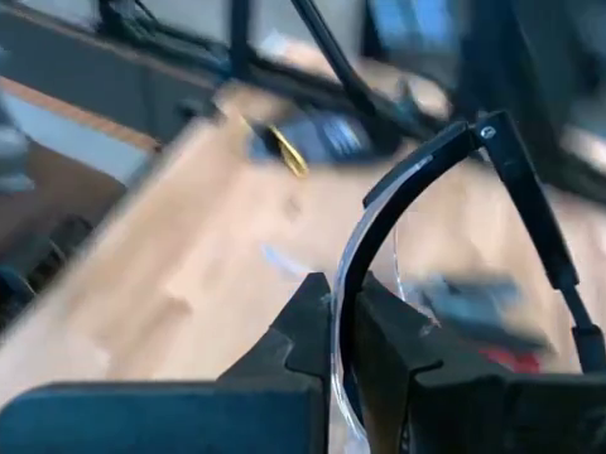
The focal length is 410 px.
### hey which is further back, the spot at pixel (475, 418) or the spot at pixel (424, 307)
spot at pixel (424, 307)

### Are the camera and the spot at pixel (330, 271) separated by more than 100 centimeters?
no

### Which one is deeper in the image, the spot at pixel (477, 270) or the spot at pixel (594, 425)?
spot at pixel (477, 270)

### camera to the spot at pixel (480, 246) longer than camera to the spot at pixel (192, 420)?
yes

